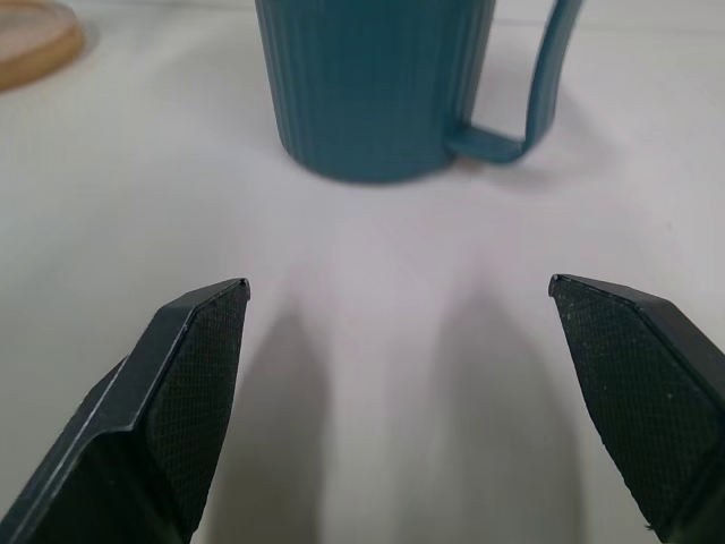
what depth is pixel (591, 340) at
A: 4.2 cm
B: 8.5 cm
B

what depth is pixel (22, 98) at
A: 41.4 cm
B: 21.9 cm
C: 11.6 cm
B

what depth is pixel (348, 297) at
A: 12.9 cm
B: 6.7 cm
A

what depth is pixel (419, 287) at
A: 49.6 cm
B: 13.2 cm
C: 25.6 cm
B

